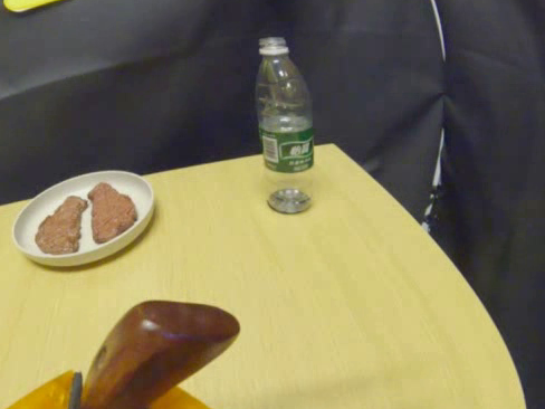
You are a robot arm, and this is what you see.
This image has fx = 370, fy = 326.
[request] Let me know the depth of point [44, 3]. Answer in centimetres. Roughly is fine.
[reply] 44
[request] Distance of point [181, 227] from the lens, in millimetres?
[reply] 417
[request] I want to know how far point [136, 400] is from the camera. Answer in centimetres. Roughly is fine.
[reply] 8
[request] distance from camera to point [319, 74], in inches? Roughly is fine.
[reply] 27
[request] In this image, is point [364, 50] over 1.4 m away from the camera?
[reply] No
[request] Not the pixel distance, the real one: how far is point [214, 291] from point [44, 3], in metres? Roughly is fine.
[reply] 0.59
